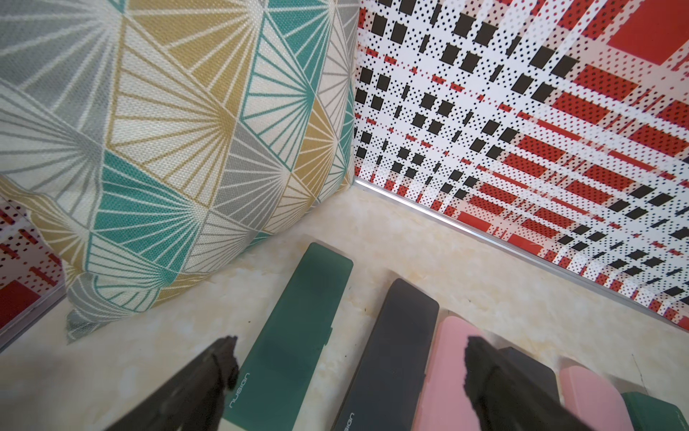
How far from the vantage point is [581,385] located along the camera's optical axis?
0.315m

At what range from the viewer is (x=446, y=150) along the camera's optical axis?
44.1 centimetres

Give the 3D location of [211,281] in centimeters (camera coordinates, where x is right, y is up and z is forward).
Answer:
(-17.0, -8.0, 30.1)

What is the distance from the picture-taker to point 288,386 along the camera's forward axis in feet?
0.781

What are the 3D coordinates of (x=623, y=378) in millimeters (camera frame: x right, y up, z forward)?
(404, -228, 354)

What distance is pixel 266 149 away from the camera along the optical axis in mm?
214

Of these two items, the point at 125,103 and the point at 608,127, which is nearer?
the point at 125,103

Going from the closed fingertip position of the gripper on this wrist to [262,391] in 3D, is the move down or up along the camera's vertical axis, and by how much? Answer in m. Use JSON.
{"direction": "down", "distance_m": 0.108}

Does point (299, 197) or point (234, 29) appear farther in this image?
point (299, 197)

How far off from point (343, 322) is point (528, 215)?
414 millimetres

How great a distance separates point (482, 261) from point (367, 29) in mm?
402

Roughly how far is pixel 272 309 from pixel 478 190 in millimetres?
418

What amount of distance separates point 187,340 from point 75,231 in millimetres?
143

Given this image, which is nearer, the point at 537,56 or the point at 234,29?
the point at 234,29

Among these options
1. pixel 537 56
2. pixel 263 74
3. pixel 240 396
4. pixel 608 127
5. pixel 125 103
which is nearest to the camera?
pixel 125 103

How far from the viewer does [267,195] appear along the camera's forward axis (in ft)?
0.787

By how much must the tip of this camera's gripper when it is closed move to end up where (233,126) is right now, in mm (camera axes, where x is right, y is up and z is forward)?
(-88, 112, 90)

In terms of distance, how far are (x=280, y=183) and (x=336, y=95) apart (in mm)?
109

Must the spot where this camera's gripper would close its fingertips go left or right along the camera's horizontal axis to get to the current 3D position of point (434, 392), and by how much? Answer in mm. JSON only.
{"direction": "right", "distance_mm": 97}

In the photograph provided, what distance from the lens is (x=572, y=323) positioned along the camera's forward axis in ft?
1.296

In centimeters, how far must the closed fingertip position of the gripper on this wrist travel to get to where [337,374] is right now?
21.6

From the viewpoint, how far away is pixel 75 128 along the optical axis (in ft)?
0.468

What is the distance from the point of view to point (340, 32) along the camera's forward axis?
23.6cm

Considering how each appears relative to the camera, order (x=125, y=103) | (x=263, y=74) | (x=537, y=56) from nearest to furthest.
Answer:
(x=125, y=103) < (x=263, y=74) < (x=537, y=56)

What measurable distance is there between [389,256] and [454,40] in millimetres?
303

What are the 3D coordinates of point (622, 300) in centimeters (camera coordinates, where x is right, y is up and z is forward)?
(53.9, -16.0, 47.4)

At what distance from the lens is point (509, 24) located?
304 mm
